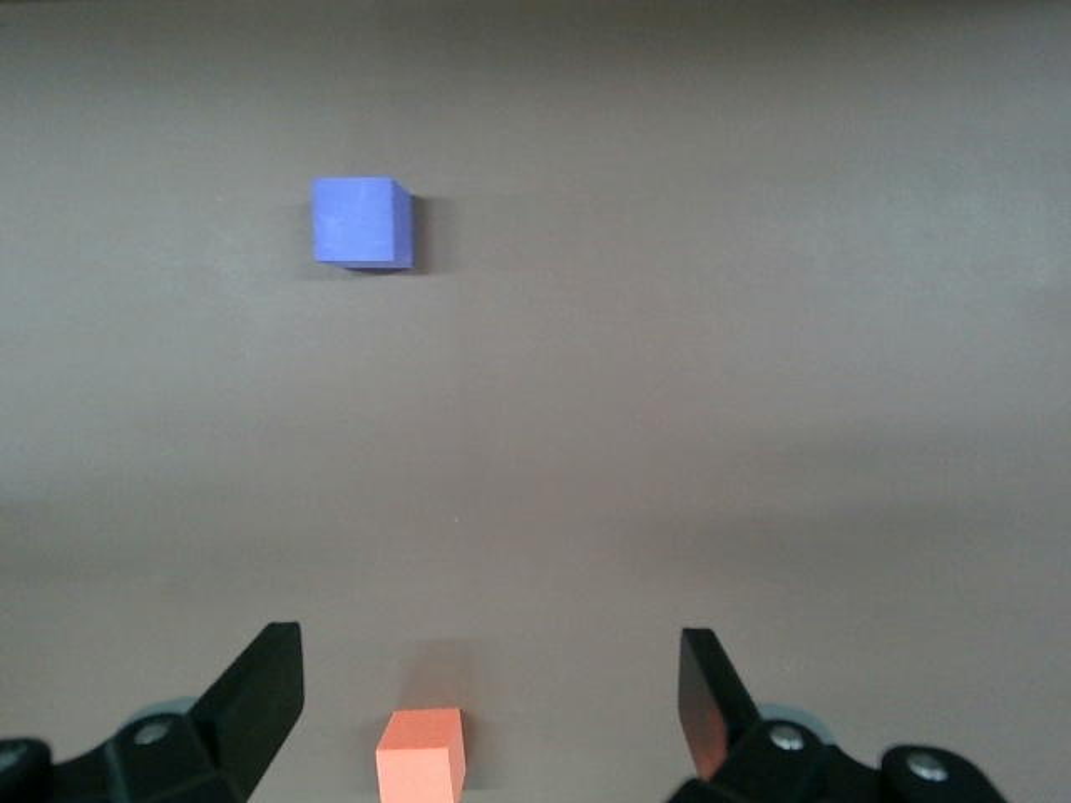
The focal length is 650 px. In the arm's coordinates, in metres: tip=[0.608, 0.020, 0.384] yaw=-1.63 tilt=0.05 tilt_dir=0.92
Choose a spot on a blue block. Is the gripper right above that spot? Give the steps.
Blue block: pixel (362, 213)
Where the gripper would land: (540, 433)
Gap right in the image ≈ -0.126 m
Gap up in the image ≈ 0.172 m
Image right, in the arm's axes = (cos(yaw), sin(yaw)) = (cos(-1.63), sin(-1.63)) = (-0.059, -0.998)
Image up, in the arm's axes = (-sin(yaw), cos(yaw)) = (0.998, -0.059)
Move = gap right × image right + gap up × image up = -0.126 × (-0.059, -0.998) + 0.172 × (0.998, -0.059) = (0.179, 0.116) m
Target = tip + move = (0.608, 0.020) + (0.179, 0.116) = (0.787, 0.136) m
Length of the move = √(0.179² + 0.116²) = 0.213 m
Lined up (within 0.02 m)? 0.213 ≥ 0.02, so no
